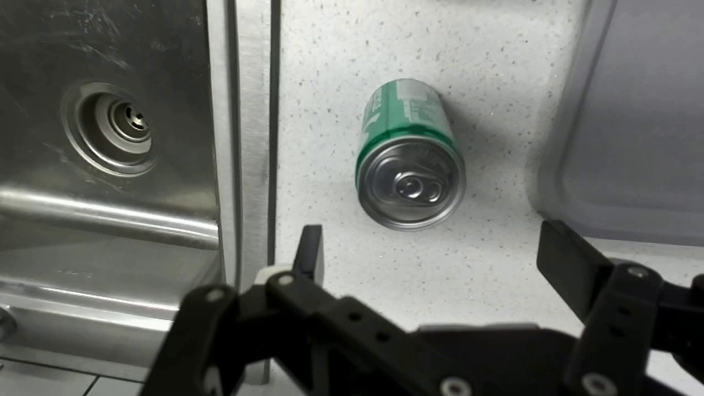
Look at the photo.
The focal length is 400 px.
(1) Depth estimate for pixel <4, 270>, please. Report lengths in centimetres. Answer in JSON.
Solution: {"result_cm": 44.2}
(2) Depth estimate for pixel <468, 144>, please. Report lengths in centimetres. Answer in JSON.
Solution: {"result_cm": 29.5}
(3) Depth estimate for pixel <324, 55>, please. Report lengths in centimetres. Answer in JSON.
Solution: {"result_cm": 27.3}
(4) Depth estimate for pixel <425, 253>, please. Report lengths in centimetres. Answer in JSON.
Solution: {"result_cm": 34.9}
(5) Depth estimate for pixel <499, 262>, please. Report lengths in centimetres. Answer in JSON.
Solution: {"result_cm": 34.7}
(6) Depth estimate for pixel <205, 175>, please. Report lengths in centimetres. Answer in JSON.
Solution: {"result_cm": 47.9}
